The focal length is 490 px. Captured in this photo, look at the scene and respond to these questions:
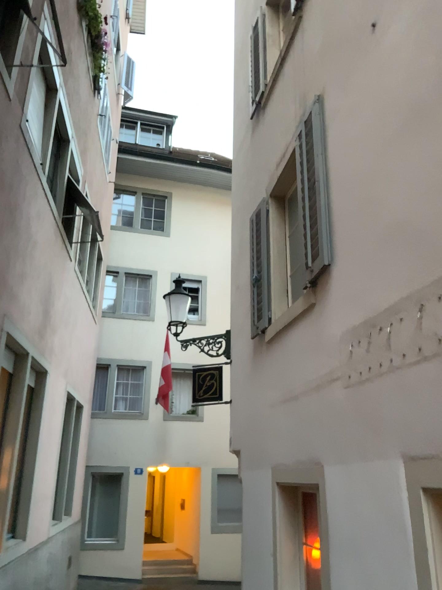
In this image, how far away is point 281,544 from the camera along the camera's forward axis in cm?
441

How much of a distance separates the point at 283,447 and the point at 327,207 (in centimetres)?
211

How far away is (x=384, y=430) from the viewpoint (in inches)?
107

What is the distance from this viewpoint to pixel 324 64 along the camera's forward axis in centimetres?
412

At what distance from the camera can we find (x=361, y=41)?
136 inches

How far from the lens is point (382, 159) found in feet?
9.81

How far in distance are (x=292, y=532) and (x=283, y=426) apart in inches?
38.2

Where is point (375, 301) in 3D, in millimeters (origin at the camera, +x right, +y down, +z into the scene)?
(931, 79, 2959)

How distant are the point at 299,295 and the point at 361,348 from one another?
129cm

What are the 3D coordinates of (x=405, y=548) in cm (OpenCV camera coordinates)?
(92, 129, 246)

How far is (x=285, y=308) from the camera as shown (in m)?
4.84

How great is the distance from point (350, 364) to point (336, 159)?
1548 mm

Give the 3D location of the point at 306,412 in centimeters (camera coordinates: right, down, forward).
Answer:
(68, 98, 389)

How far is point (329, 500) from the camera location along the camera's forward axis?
10.9 feet

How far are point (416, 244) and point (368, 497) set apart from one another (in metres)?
1.45

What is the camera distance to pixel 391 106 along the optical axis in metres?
2.94

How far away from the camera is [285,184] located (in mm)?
4965
